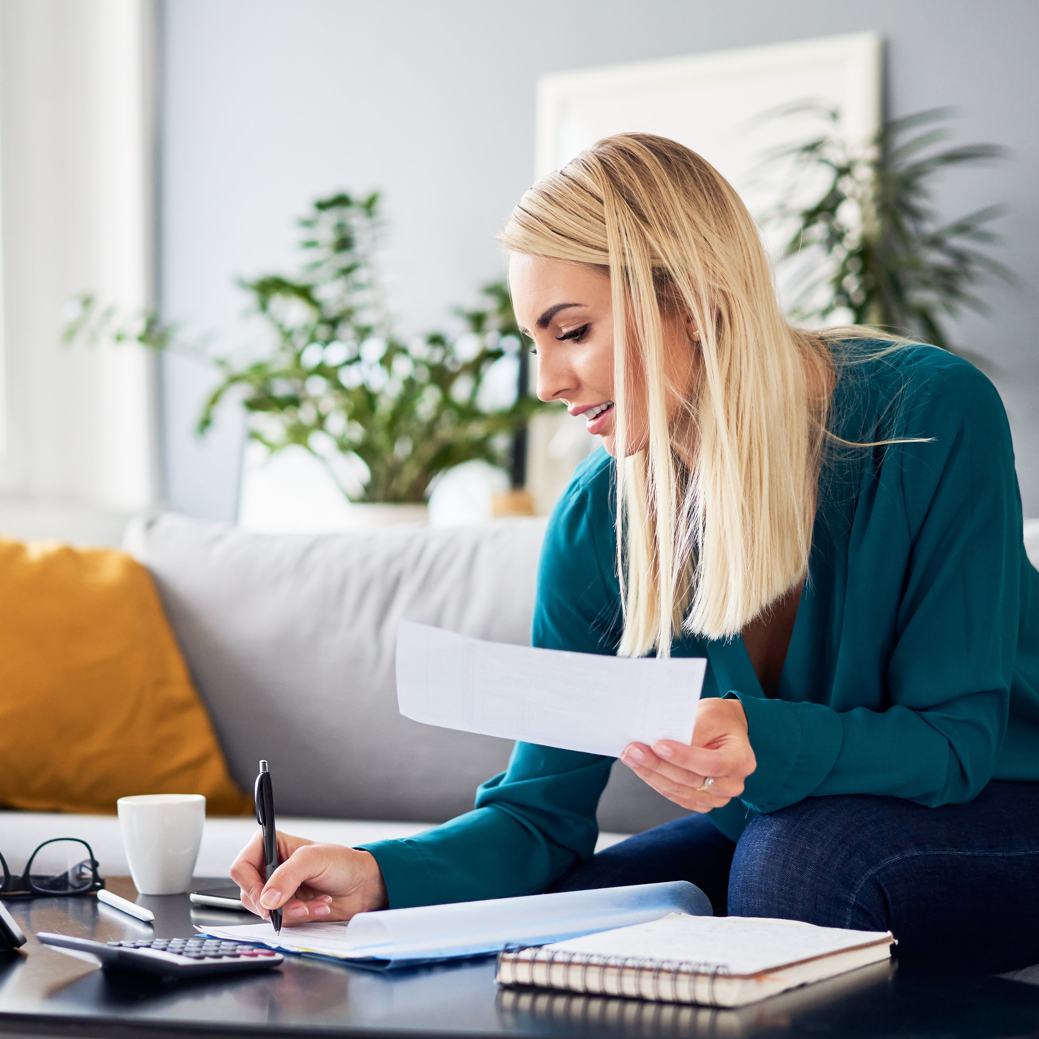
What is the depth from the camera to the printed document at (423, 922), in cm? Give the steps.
Opposite edges: (226, 939), (704, 893)
Physical size across the view ≈ 31.8 cm
Apparent size = sqrt((704 - 226)^2 + (939 - 893)^2) = 480 px
Focal length ≈ 1510 px
Depth = focal length * physical size / apparent size = 1510 * 31.8 / 480 = 100.0 cm
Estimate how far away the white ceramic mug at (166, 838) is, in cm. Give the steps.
Opposite edges: (161, 794), (161, 895)
Physical size across the view ≈ 8.2 cm
Apparent size = 895 - 794 = 101 px
Depth = focal length * physical size / apparent size = 1510 * 8.2 / 101 = 122.6 cm
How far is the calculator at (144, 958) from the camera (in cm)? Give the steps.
Opposite edges: (45, 944), (276, 952)
Physical size across the view ≈ 14.0 cm
Apparent size = sqrt((276 - 45)^2 + (952 - 944)^2) = 231 px
Depth = focal length * physical size / apparent size = 1510 * 14.0 / 231 = 91.5 cm
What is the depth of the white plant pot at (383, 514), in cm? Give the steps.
Opposite edges: (349, 516), (428, 516)
Physical size across the view ≈ 14.7 cm
Apparent size = 428 - 349 = 79 px
Depth = focal length * physical size / apparent size = 1510 * 14.7 / 79 = 281.0 cm
